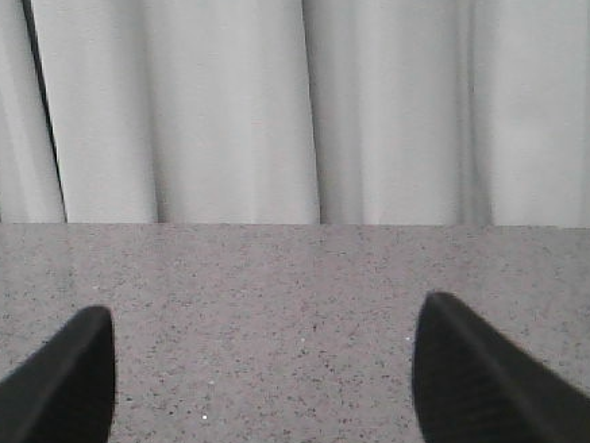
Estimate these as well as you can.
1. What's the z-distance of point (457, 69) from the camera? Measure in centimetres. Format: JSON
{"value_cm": 60.9}
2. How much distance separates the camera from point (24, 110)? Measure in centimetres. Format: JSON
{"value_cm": 63.7}
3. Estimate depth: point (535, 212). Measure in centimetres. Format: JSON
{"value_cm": 64.5}
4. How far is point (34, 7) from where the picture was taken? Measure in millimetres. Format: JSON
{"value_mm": 592}
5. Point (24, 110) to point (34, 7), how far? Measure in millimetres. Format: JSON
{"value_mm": 102}
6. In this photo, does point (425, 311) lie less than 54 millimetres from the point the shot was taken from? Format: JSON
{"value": false}
